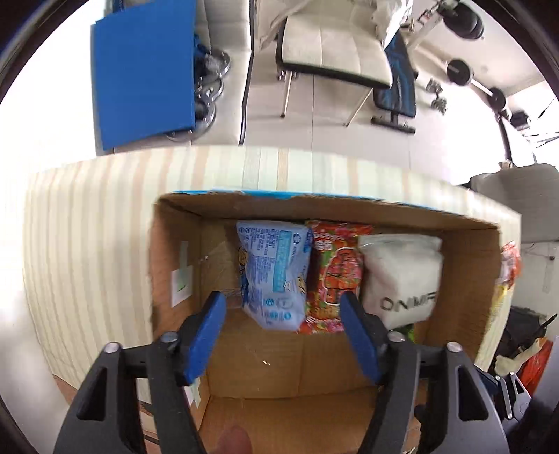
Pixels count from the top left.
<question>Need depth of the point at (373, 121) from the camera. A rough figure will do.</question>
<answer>Approximately 0.98m.</answer>
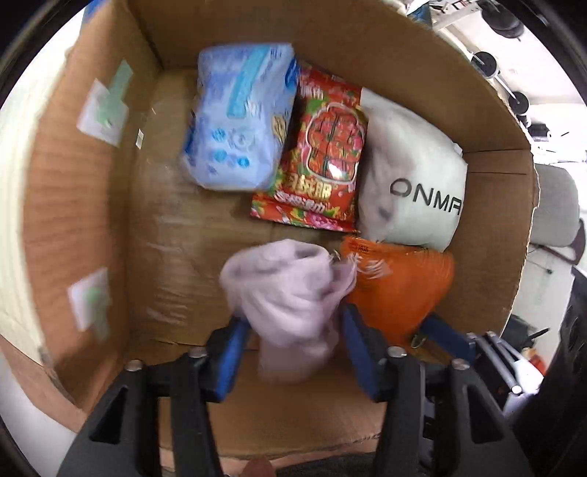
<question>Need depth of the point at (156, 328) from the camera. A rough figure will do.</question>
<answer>Approximately 0.16m.</answer>
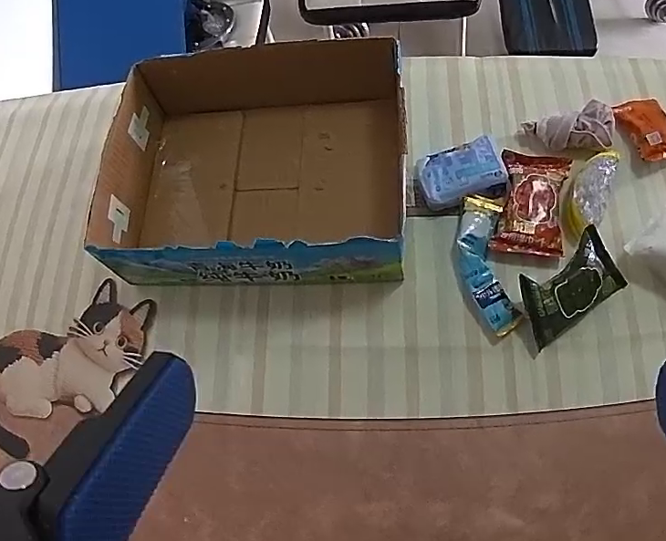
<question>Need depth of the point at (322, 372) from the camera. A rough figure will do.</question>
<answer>Approximately 0.58m.</answer>
